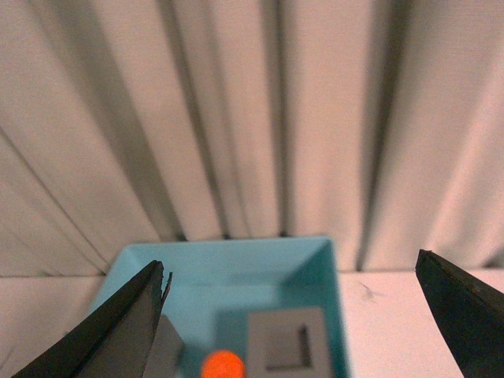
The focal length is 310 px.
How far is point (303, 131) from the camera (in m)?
0.322
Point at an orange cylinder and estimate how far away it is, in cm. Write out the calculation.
Location: (223, 365)
Edges: (202, 363), (243, 363)
Size in pixels = 243 - 202 = 41 px
True size ≈ 4.5 cm
Depth = focal length · true size / size in pixels = 310 · 4.5 / 41 = 34.0 cm
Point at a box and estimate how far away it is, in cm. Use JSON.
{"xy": [259, 264], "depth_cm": 46.7}
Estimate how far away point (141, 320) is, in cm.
8.3
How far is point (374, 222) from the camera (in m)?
0.415
